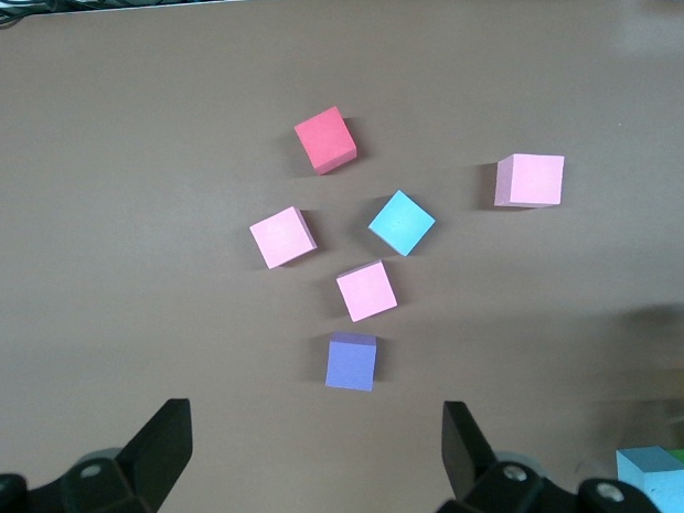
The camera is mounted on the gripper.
**What distance separates the spot at pixel 46,309 from the camera in cm?**
The camera is 63.0 centimeters from the spot at pixel 46,309.

**What is the distance between the camera and the spot at pixel 542,125 in cm?**
Depth: 58.6 centimeters.

**quick q: the spot at pixel 522,484 farther from cam than the spot at pixel 305,357? True or false?**
False

**How far away from the viewer does the spot at pixel 169,333 sit in cm?**
About 62.4 centimeters from the camera.

**Can you tell how far the spot at pixel 246,64 is from the camera in cm?**
About 60.1 centimeters from the camera.

